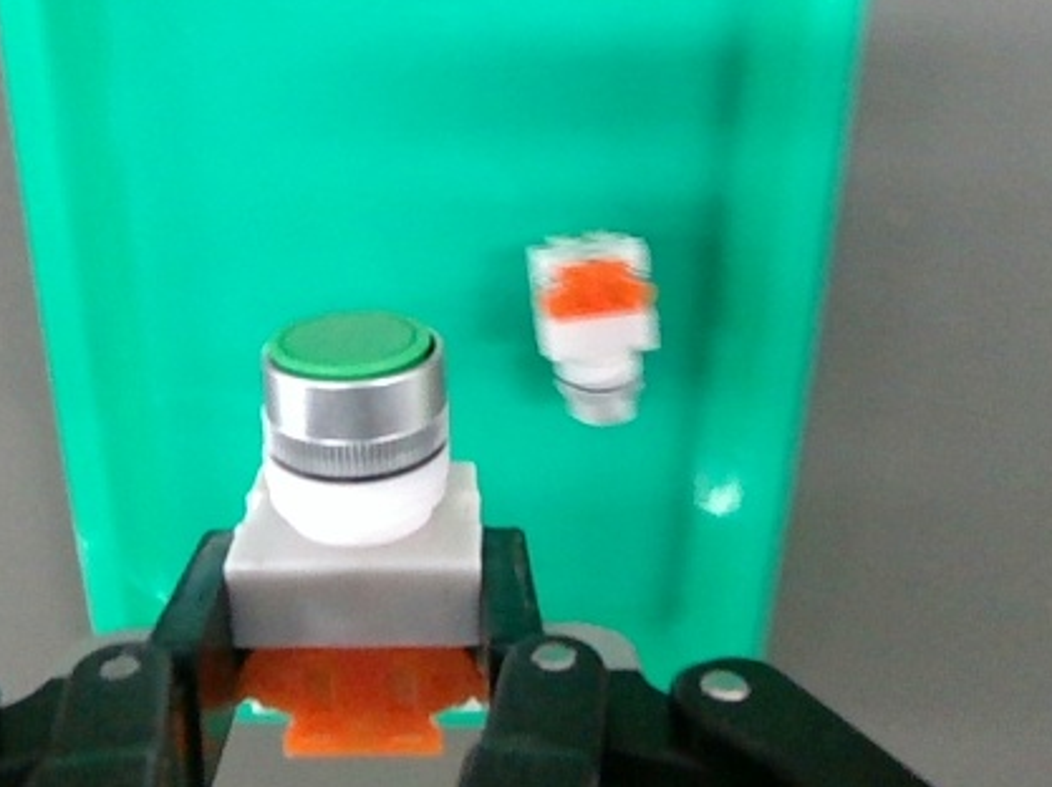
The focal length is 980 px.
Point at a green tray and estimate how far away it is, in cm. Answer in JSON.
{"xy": [314, 84], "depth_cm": 33.2}
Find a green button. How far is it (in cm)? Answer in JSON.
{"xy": [359, 346], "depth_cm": 15.1}
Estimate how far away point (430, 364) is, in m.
0.149
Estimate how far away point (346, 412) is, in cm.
14.1
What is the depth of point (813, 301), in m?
0.325
